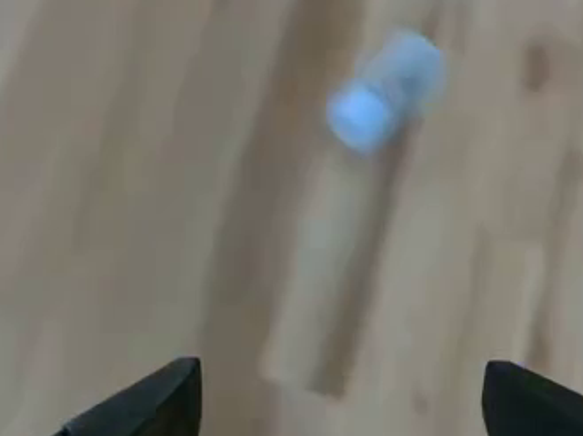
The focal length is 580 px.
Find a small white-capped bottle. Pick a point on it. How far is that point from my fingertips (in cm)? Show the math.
Where the fingertips would meet: at (354, 389), depth: about 11.0 cm
Small white-capped bottle: at (397, 82), depth: about 30.0 cm
Ahead = object depth - fingertip depth = 30.0 - 11.0 = 19.0 cm
Right of the fingertips: about 4.0 cm
Down from the fingertips: about -12.7 cm
Total distance = sqrt(ahead^2 + right^2 + down^2) = sqrt(19.0^2 + 4.0^2 + (-12.7)^2) = 23.2 cm
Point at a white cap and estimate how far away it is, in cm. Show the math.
Position in the image: (362, 116)
Opposite edges: (336, 93), (384, 141)
Size in pixels = sqrt((384 - 336)^2 + (141 - 93)^2) = 68 px
True size: about 3.5 cm
Depth = focal length * true size / size in pixels = 580 * 3.5 / 68 = 29.9 cm
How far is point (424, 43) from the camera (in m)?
0.30
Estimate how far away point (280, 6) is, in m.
0.33
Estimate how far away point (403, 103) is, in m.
0.30
